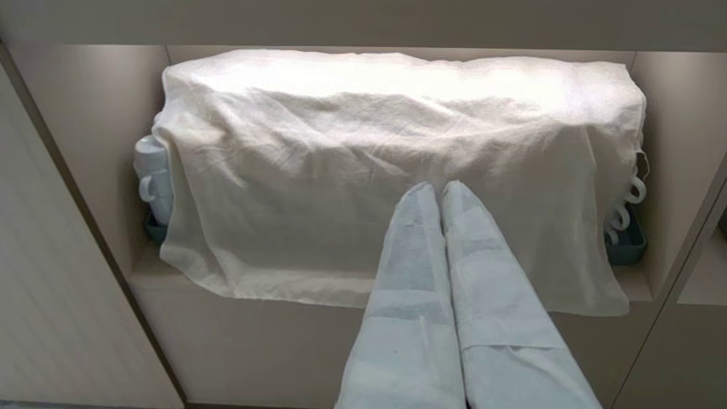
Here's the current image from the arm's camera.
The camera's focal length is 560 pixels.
1. How much more distant from the viewpoint is the spot at (121, 362) than the spot at (271, 269)? Use centimeters. Just the number.
15.0
2. Could you estimate how far the spot at (624, 300) is from the camera? Use centimeters. Just the number.
79.9
3. Estimate depth: the blue-grey tray at (625, 245). Use centimeters. Just the number.
83.5
4. i need the depth for the spot at (577, 185)
Use centimeters. Just the number.
77.5
5. Can you estimate how far the spot at (271, 269) is from the blue-grey tray at (625, 245)? Use centimeters. Just the number.
55.2
6. Distance of the spot at (159, 296) from the lens? Use centimeters. Just the number.
91.3
7. Tell me how far into the scene the spot at (610, 364) sits, measured from the camera. Use centimeters. Just the number.
90.9
